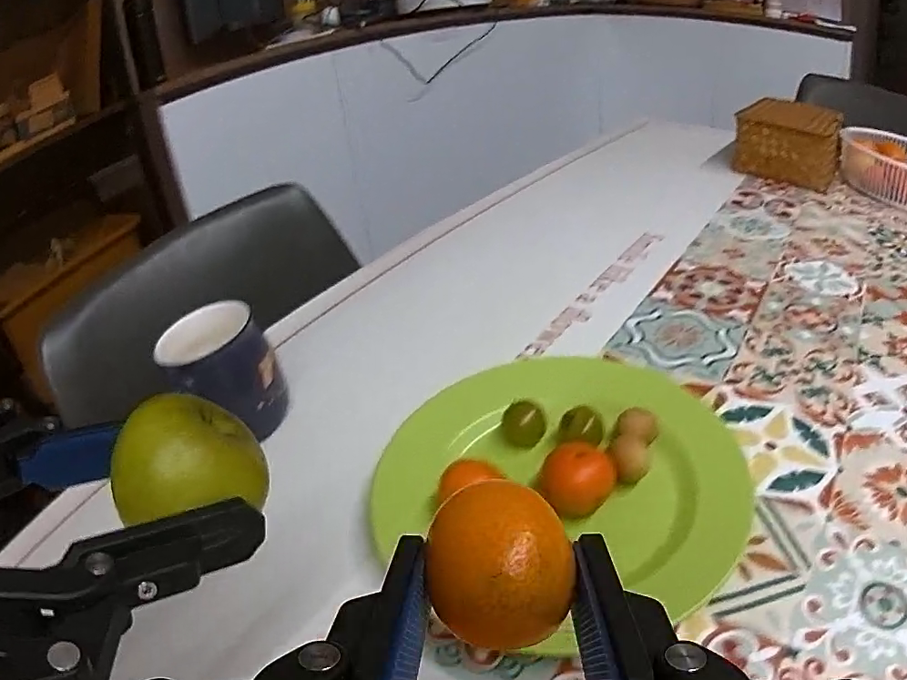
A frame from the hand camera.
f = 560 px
width across the orange at (500, 562):
1 inch
distance from camera to the orange at (500, 562):
4 inches
